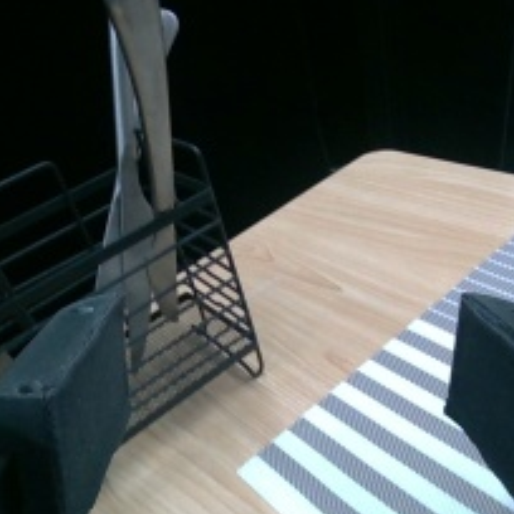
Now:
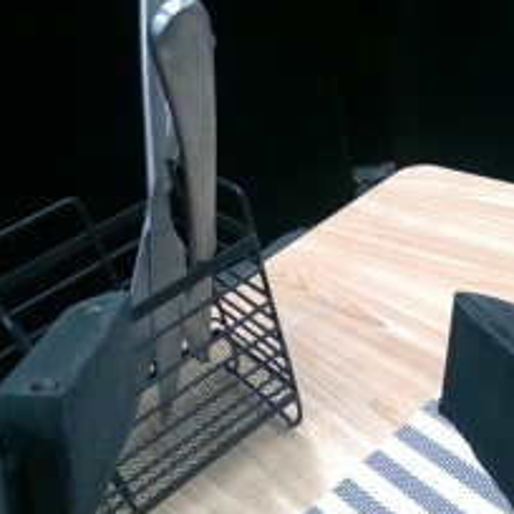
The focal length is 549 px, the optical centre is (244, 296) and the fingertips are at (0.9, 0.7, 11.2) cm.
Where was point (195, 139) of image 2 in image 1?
[148, 89]
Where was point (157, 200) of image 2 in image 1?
[126, 165]
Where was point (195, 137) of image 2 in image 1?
[148, 87]
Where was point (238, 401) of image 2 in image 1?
[203, 355]
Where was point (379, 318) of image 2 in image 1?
[336, 283]
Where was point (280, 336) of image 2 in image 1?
[244, 303]
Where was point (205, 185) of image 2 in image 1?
[160, 134]
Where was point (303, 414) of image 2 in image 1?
[264, 367]
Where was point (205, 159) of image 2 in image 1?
[159, 108]
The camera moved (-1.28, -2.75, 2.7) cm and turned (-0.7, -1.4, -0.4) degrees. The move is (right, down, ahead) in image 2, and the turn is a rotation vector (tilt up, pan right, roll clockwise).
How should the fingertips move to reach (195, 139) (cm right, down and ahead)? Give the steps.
Same point in image 1: (148, 89)
Lens distortion: small
Without the rotation = (148, 89) rotated by (0.7, 1.4, 0.4) degrees = (163, 82)
Shift in y = 82 − 139 = -57 px
Pixels from centre = 82 − 296 = -214 px
Depth = (focal length × move down − pixels from centre × move ahead) ÷ shift = (549 × (-2.75) − (-214) × 2.7) ÷ (-57) = (-1509.75 − (-577.8)) ÷ (-57) = -931.95 ÷ (-57) = 16.4 cm
Right of the camera = (x − centre x) × depth ÷ focal length = (195 − 244) × 16.4 ÷ 549 = -1.5 cm
Down from the camera = (y − centre y) × depth ÷ focal length = (139 − 296) × 16.4 ÷ 549 = -4.7 cm
From the fingertips = (right, down, depth) − fingertips = (-1.5, -4.7, 16.4) − (0.9, 0.7, 11.2) = (-2.4, -5.4, 5.2) cm
Between the fingers? no
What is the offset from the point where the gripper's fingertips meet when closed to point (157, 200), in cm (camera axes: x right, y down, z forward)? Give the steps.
Same point in image 1: (126, 165)
Lens distortion: small
Without the rotation = (126, 165) rotated by (0.7, 1.4, 0.4) degrees = (141, 158)
Shift in y = 158 − 200 = -42 px
Pixels from centre = 158 − 296 = -138 px
Depth = (focal length × move down − pixels from centre × move ahead) ÷ shift = (549 × (-2.75) − (-138) × 2.7) ÷ (-42) = (-1509.75 − (-372.6)) ÷ (-42) = -1137.15 ÷ (-42) = 27.1 cm
Right of the camera = (x − centre x) × depth ÷ focal length = (157 − 244) × 27.1 ÷ 549 = -4.3 cm
Down from the camera = (y − centre y) × depth ÷ focal length = (200 − 296) × 27.1 ÷ 549 = -4.7 cm
From the fingertips = (right, down, depth) − fingertips = (-4.3, -4.7, 27.1) − (0.9, 0.7, 11.2) = (-5.2, -5.4, 15.9) cm
Between the fingers? no
